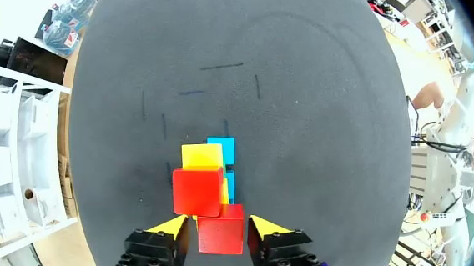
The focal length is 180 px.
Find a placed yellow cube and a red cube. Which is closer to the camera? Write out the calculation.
Placed yellow cube: at (203, 155), depth: about 13.7 cm
Red cube: at (197, 188), depth: about 10.6 cm
Compare the depths: 10.6 < 13.7
Answer: red cube
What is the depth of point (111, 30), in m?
0.239
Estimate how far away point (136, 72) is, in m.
0.234
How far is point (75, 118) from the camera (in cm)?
24.6
